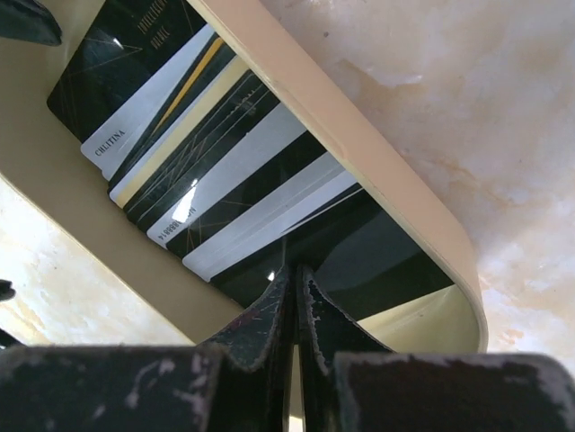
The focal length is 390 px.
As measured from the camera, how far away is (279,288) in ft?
0.379

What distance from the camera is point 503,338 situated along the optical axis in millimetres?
158

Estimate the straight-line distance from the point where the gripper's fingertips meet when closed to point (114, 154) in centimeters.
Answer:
8.3

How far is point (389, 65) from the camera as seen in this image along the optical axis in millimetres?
123

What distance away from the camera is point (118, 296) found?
230 mm

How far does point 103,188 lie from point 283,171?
79 millimetres

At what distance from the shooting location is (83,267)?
0.746ft

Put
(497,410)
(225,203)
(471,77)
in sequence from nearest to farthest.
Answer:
(497,410)
(471,77)
(225,203)

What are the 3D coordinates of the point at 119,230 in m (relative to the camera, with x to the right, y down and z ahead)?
(-0.066, 0.006, 0.156)

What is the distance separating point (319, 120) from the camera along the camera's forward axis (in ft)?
0.319

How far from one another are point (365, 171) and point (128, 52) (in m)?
0.091

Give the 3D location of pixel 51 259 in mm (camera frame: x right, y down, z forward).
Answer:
(-138, 26, 234)

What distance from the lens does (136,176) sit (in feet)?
0.490

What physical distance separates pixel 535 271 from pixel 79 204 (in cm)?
17.4

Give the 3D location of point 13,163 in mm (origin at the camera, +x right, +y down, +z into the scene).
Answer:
(-98, -19, 144)

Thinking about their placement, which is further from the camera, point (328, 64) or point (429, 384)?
point (328, 64)

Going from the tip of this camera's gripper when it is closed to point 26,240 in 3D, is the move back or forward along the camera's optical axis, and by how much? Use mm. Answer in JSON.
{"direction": "forward", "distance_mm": 84}

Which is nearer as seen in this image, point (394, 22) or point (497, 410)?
point (497, 410)

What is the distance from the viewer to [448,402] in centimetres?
3.0

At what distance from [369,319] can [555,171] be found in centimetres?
8.9

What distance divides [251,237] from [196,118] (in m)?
0.047

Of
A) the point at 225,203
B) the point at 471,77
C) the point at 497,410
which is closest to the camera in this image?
the point at 497,410

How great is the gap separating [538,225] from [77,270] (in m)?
0.234

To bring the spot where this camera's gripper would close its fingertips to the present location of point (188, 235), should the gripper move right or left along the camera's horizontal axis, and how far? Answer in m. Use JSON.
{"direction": "left", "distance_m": 0.042}

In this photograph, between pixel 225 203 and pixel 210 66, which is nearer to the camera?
pixel 210 66

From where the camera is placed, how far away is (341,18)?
122 millimetres

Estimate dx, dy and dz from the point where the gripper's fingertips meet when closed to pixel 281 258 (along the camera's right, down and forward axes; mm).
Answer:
(-6, -5, 1)
